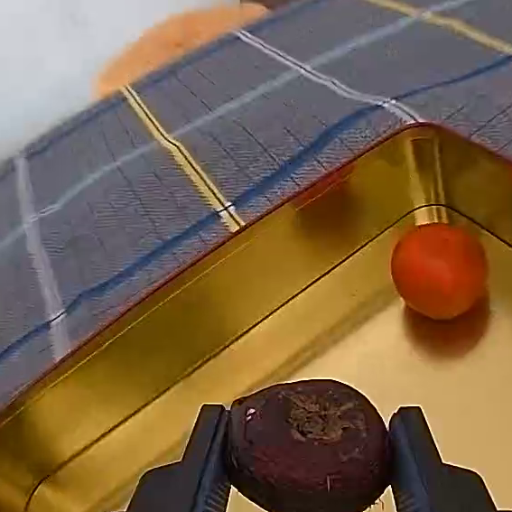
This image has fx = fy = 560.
**Question:** Suppose the orange fruit @ (440, 263) is dragged straight away from the dark brown round fruit @ (310, 454). Which way does it move in the camera's view, left or right?
**Answer:** right

**Question:** If you trim the photo inward from its left edge, which gets cut off first, the orange fruit @ (440, 263) or the dark brown round fruit @ (310, 454)?
**Answer:** the dark brown round fruit

**Question:** After a quarter turn clockwise of the image, which of the orange fruit @ (440, 263) or the dark brown round fruit @ (310, 454) lies closer to the right edge?
**Answer:** the orange fruit

**Question:** Trimming the picture strip by strip from its bottom, does the orange fruit @ (440, 263) survive longer than the dark brown round fruit @ (310, 454)?
**Answer:** yes

**Question:** If this scene were split into depth-ordered layers for compositing, would the layer for the dark brown round fruit @ (310, 454) sit above the layer for the orange fruit @ (440, 263)?
**Answer:** yes

